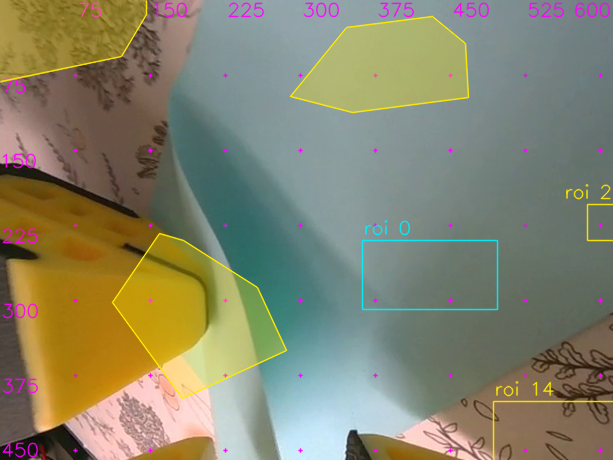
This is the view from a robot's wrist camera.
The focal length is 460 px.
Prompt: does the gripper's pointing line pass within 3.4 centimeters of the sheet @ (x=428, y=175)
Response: No

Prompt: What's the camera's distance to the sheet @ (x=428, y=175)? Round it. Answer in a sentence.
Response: The camera is 8 centimeters from the sheet @ (x=428, y=175).

